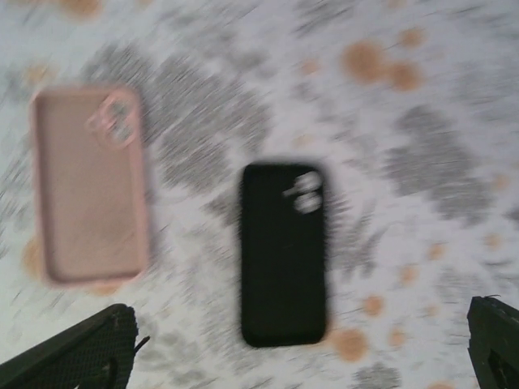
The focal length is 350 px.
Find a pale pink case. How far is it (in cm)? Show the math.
Pixel: (92, 234)
Edges: (84, 87), (95, 282)
Apparent size = sqrt((95 - 84)**2 + (282 - 87)**2) = 195 px
Real size ~ 15.4 cm
Distance = focal length * real size / apparent size = 350 * 15.4 / 195 = 27.6 cm
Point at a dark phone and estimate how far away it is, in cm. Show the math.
Pixel: (283, 190)
Edges: (282, 345), (283, 164)
Apparent size = sqrt((283 - 282)**2 + (345 - 164)**2) = 181 px
Real size ~ 15.4 cm
Distance = focal length * real size / apparent size = 350 * 15.4 / 181 = 29.8 cm
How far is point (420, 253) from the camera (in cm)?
32.3
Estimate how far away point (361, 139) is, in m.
0.316
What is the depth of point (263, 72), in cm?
30.0
